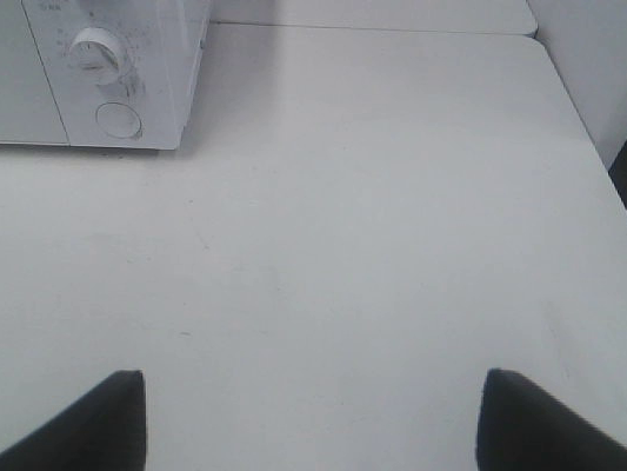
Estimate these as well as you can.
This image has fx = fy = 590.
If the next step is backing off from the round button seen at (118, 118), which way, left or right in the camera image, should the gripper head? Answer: Right
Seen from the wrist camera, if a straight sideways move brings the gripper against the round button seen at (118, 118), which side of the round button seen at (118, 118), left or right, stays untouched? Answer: Left
